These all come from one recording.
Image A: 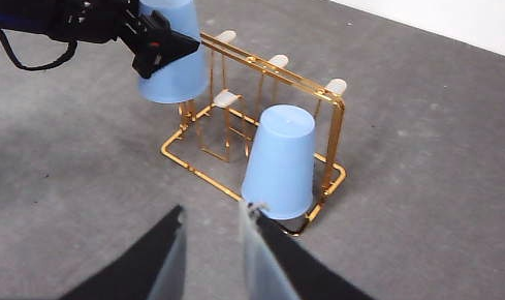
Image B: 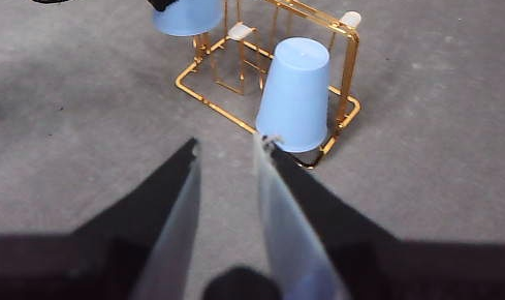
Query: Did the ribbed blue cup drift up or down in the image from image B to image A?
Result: down
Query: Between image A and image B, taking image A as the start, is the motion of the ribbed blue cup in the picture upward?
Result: yes
